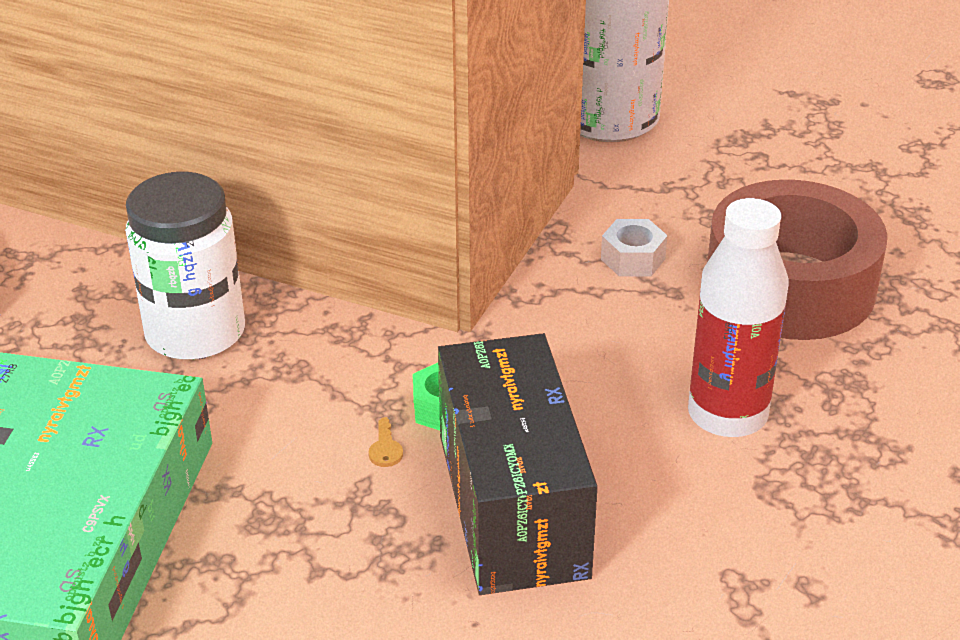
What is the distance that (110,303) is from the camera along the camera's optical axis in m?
1.045

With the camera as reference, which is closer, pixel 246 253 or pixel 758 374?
pixel 758 374

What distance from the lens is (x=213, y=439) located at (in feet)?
3.091

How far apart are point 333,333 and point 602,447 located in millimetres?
199

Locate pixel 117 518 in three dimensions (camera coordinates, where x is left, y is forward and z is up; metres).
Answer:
(0.189, 0.818, -0.103)

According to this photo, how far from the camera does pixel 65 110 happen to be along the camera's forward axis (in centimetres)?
105.0

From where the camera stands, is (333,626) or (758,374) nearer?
(333,626)

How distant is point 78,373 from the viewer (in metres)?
0.908

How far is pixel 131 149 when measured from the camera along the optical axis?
1.046 metres

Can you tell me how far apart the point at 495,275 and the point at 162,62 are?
0.830 ft

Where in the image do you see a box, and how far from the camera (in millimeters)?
[516,464], 821 millimeters

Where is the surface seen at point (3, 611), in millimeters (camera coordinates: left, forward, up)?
(233, 770, -143)

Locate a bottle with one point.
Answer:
[739, 323]

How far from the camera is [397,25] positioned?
896 mm

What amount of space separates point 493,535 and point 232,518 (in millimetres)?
165

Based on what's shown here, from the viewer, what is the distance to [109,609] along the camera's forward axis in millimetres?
801

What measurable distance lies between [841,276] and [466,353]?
0.843 feet

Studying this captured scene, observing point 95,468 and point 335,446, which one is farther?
point 335,446

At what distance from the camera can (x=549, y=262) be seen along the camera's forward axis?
1078 mm
